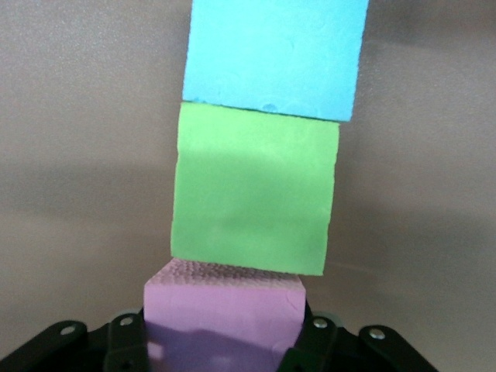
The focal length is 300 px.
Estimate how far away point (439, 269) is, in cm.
17.5
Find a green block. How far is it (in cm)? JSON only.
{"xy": [256, 170], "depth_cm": 10.5}
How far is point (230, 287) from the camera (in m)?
0.108
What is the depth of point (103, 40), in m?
0.155
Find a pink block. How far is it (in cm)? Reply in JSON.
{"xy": [218, 318], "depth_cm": 10.8}
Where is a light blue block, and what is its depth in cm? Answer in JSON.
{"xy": [269, 56], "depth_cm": 10.1}
